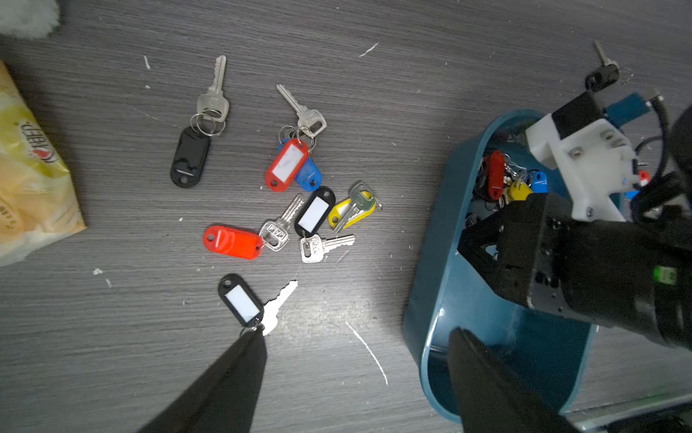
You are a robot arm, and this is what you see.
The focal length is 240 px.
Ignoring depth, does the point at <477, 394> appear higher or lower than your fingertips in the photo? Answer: Lower.
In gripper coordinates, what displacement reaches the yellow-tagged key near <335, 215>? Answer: 1.5 cm left, 2.0 cm down, 14.0 cm forward.
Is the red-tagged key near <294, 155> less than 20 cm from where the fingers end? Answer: Yes.
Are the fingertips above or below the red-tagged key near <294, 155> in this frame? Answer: Below.
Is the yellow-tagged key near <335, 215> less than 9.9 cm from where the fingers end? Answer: No.
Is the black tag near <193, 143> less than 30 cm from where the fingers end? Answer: Yes.
